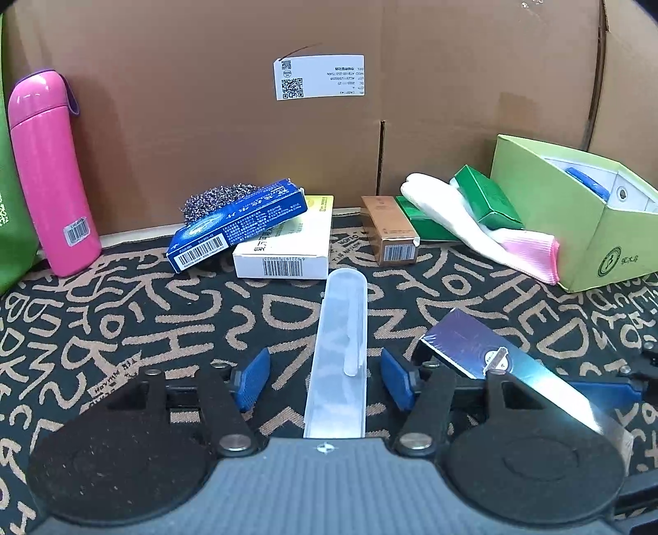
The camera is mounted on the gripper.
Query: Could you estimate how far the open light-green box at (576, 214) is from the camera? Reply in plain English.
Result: Around 0.181 m.
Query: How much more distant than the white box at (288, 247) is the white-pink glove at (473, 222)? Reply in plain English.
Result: Around 0.034 m deeper.
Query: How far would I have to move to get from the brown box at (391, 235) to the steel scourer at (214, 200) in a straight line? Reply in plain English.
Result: Roughly 0.156 m.
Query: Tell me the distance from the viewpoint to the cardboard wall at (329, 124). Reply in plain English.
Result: I'd say 0.257 m.
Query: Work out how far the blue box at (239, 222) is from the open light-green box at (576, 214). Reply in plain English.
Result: I get 0.264 m.
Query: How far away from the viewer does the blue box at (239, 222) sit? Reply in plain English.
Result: Depth: 0.209 m.
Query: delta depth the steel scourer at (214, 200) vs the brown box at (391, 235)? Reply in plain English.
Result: Estimated 0.037 m.
